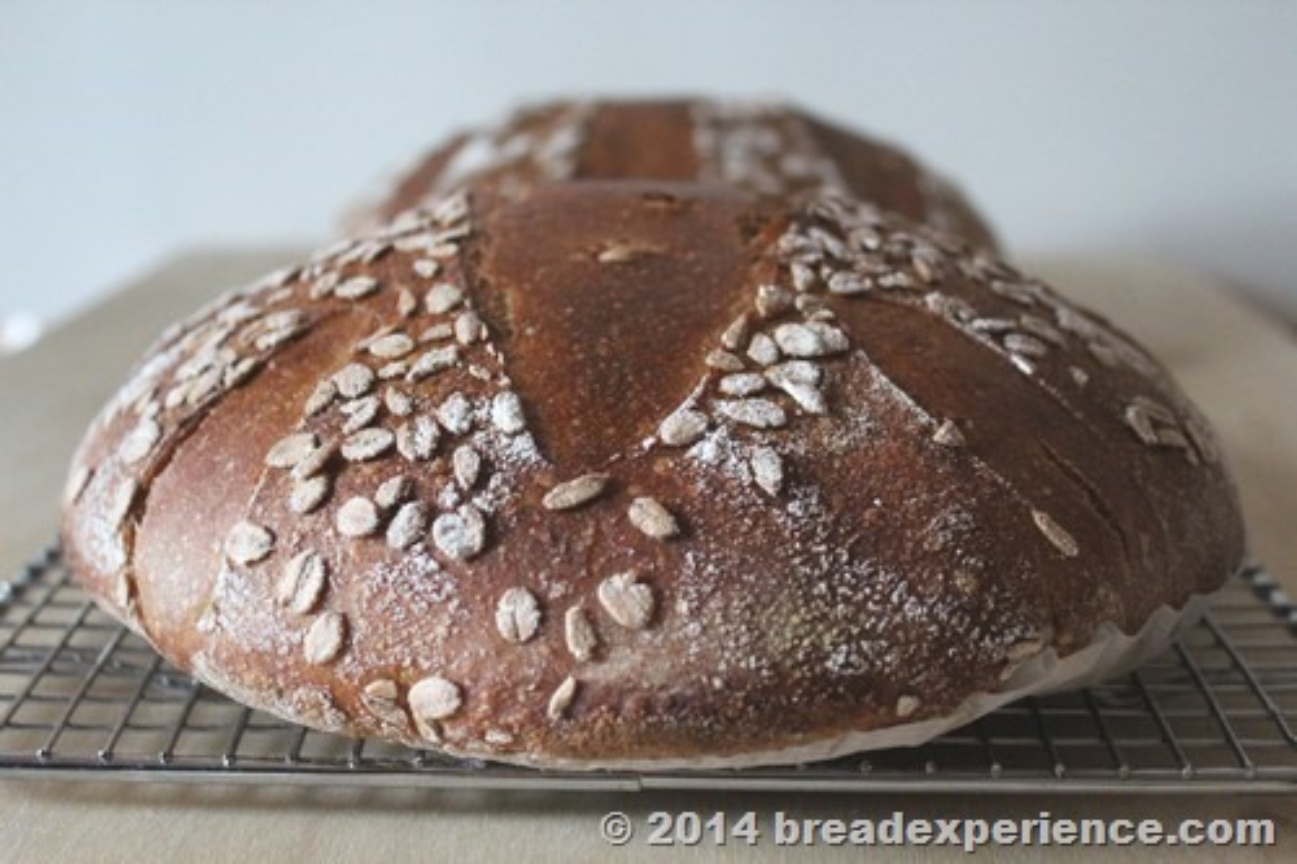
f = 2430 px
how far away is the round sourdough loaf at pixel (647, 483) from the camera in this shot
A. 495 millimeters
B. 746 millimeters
A. 495 millimeters
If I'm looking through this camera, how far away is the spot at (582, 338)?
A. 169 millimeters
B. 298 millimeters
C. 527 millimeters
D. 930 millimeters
C. 527 millimeters
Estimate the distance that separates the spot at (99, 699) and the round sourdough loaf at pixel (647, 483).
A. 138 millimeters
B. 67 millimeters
A. 138 millimeters
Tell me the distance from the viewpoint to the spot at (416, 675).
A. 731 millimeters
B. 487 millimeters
B. 487 millimeters
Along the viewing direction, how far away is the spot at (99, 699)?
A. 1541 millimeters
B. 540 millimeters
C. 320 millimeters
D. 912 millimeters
B. 540 millimeters
